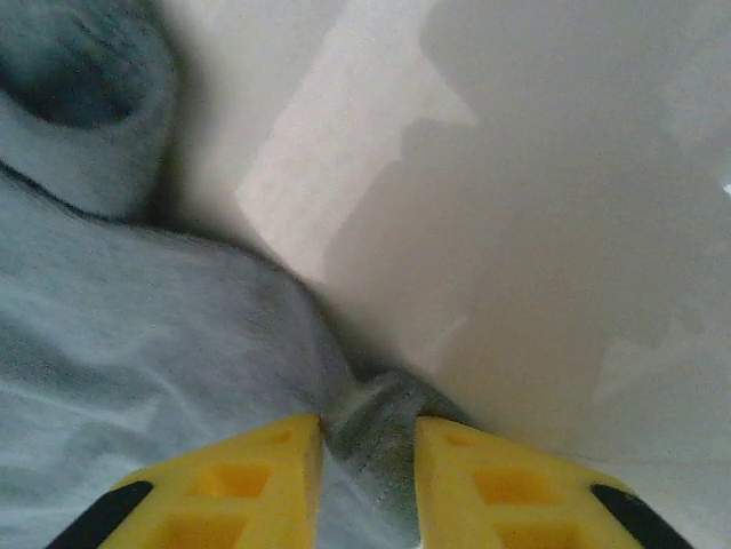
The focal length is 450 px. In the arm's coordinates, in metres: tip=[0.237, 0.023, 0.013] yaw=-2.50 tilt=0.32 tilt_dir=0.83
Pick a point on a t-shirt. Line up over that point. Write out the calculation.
T-shirt: at (377, 447)
Spot straight below the gripper: (369, 435)
Gap right in the picture: about 0.004 m
Gap up in the picture: about 0.006 m, ignoring height (the point only appears below the landing spot because of the viewpoint)
Picture right, in the arm's axes = (cos(yaw), sin(yaw)) = (cos(-2.50), sin(-2.50)) = (-0.801, -0.598)
Picture up, in the arm's axes = (-sin(yaw), cos(yaw)) = (0.598, -0.801)
Move = gap right * picture right + gap up * picture up = 0.004 * (-0.801, -0.598) + 0.006 * (0.598, -0.801) = (0.000, -0.007) m
New position = tip + move = (0.237, 0.023) + (0.000, -0.007) = (0.237, 0.016) m
Length of the move = sqrt(0.000^2 + (-0.007)^2) = 0.007 m
Lined up before the move (within 0.02 m)? 0.007 < 0.02, so yes
